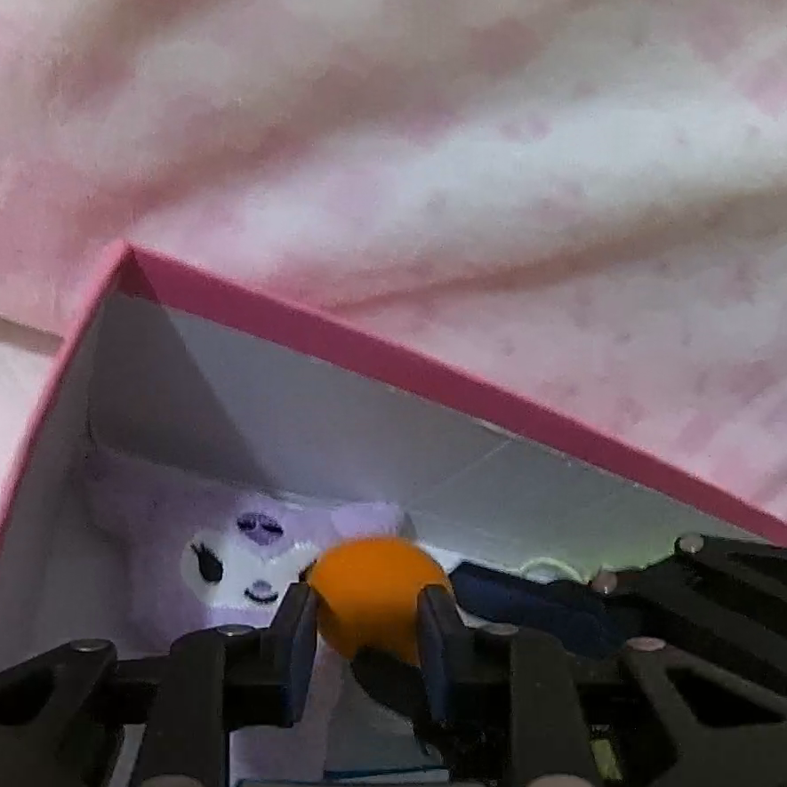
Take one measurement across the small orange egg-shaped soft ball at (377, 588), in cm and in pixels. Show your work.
Real size ≈ 2.8 cm
Endpoints: (373, 650), (382, 536)
Size in the image = √((382 - 373)² + (650 - 536)²) = 114 px
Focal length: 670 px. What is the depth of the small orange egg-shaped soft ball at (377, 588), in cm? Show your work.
Depth = focal length × real size / size in the image = 670 × 2.8 / 114 = 16.5 cm
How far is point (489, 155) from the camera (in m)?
0.163
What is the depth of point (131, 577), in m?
0.188
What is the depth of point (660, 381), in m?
0.217
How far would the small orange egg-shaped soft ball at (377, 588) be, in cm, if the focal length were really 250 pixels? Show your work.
Depth = focal length × real size / size in the image = 250 × 2.8 / 114 = 6.1 cm
